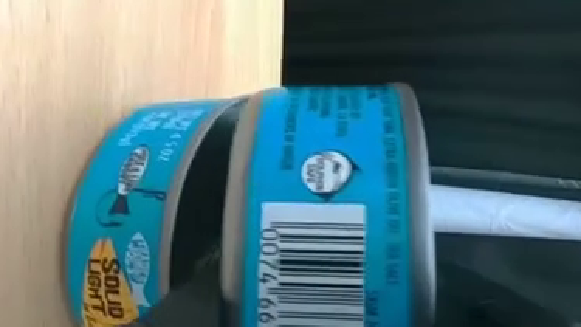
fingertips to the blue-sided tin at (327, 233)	0.029 m
